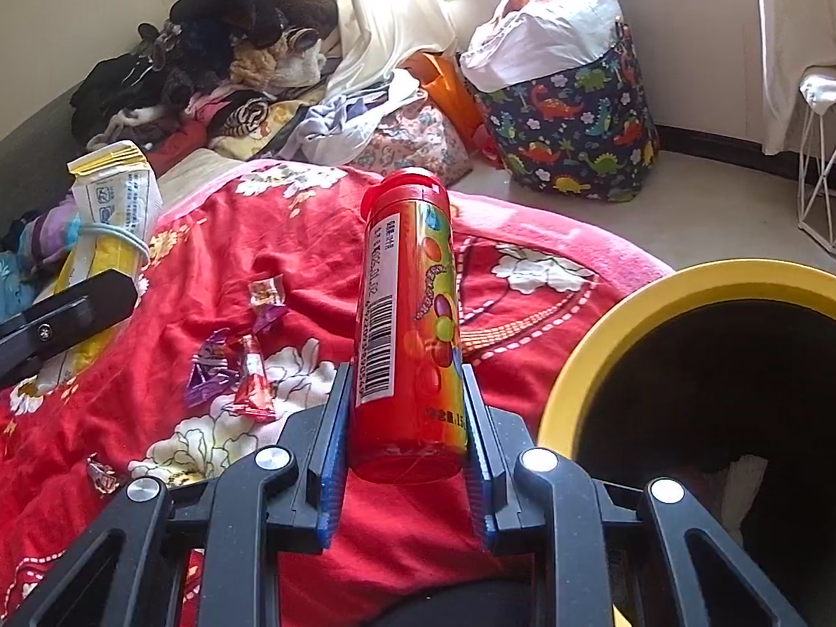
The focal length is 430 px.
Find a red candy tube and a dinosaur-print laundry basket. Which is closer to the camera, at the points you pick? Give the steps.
Red candy tube: at (408, 329), depth ≈ 10.0 cm
Dinosaur-print laundry basket: at (569, 126), depth ≈ 106.7 cm
Compare the depths: 10.0 < 106.7
Answer: red candy tube
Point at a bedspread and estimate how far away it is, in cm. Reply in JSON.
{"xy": [304, 259], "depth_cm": 43.7}
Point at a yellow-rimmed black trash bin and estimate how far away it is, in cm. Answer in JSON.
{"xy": [752, 407], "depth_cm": 26.2}
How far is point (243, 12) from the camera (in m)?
1.426
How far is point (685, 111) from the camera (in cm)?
113.6
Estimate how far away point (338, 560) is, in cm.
19.3
